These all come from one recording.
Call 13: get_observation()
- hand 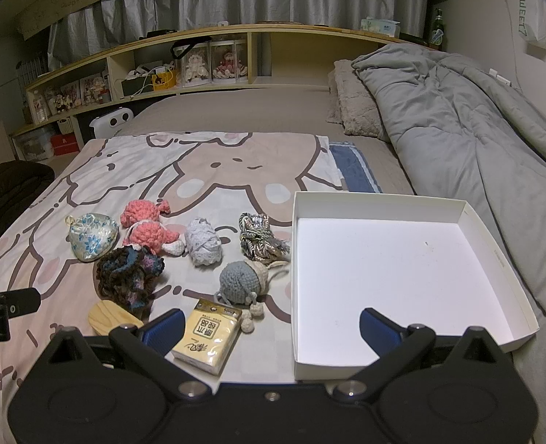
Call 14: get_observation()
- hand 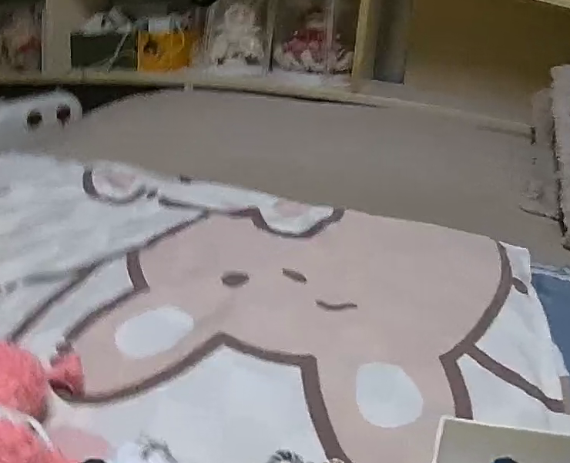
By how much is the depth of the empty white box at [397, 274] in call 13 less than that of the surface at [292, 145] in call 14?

50.5 cm

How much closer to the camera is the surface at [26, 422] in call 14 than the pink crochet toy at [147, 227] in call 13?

9.2 cm

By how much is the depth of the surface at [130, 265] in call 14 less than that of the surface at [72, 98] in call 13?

68.7 cm

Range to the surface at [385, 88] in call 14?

118.6 cm

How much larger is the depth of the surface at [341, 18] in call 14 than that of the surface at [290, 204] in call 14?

48.6 cm

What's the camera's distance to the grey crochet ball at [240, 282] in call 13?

29.4 cm

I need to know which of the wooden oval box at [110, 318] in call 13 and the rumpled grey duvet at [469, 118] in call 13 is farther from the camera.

The rumpled grey duvet

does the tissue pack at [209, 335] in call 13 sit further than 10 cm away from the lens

Yes

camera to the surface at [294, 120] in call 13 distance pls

84.0 cm

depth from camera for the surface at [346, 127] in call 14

94.8 cm

